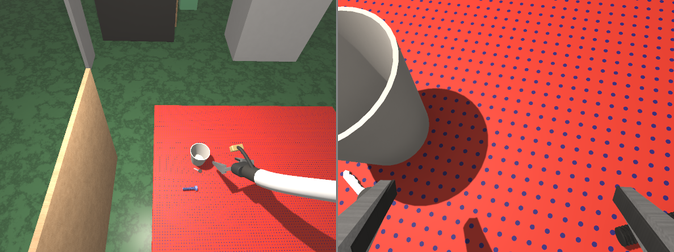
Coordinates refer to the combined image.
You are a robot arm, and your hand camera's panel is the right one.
Prompt: How far away along the pointing direction is the cup from the gripper fingertips? No need to be exact. Use a full sentence.
Response: The approach depth from the fingertips to the cup is about 9 centimetres.

Prompt: sideways + vertical offset from gripper axis to the cup
No need to be exact. Use a full sentence.
Response: The alignment correction needed for the cup in the tool frame is 11 centimetres left and 3 centimetres up.

